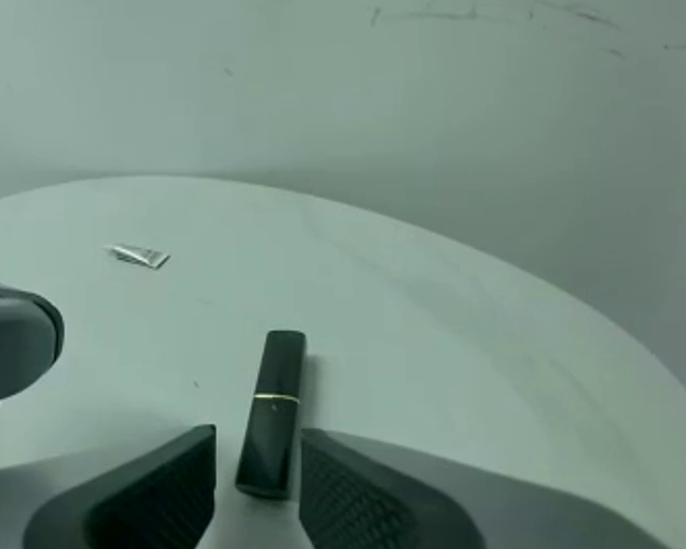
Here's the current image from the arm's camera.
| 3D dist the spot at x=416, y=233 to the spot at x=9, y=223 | 0.561 meters |
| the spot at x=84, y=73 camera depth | 0.312 meters |
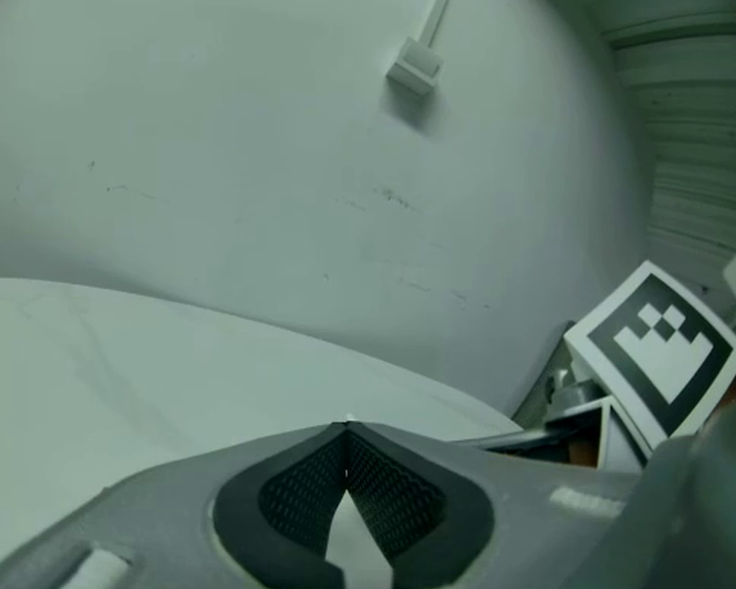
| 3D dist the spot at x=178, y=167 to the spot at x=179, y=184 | 0.031 meters |
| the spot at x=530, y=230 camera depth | 0.610 meters |
